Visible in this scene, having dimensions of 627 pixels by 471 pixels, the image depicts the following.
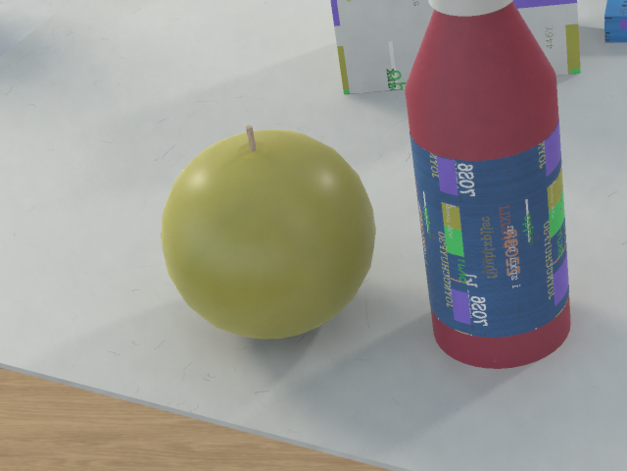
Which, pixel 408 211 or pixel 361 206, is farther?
pixel 408 211

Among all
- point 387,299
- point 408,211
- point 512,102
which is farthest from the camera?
point 408,211

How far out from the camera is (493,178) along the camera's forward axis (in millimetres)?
569

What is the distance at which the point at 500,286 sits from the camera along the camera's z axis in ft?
1.95

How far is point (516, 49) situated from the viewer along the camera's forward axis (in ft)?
1.82

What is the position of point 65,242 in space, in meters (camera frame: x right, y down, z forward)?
(-0.110, 0.003, 0.728)

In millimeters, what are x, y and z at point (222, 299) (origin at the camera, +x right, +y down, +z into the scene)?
(-34, 24, 613)

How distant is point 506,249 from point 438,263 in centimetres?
2.9

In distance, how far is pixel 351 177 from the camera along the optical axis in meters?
0.63

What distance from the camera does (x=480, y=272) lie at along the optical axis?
1.943ft

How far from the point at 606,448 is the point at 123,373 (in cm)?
19.2

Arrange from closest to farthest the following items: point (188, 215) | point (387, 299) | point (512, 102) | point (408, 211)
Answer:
point (512, 102) → point (188, 215) → point (387, 299) → point (408, 211)

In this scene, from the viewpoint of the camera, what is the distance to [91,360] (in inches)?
25.78

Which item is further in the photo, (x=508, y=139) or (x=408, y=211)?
(x=408, y=211)

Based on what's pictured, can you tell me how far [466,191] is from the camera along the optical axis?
574 mm

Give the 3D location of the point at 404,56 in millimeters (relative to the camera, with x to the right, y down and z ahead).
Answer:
(43, -86, 789)

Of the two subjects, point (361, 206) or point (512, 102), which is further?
point (361, 206)

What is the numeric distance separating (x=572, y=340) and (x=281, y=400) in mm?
113

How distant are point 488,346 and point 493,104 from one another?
102 millimetres

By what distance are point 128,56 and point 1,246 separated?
173 millimetres

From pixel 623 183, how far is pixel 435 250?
0.14 m

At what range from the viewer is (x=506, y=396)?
603mm

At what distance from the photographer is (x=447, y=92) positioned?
21.98 inches
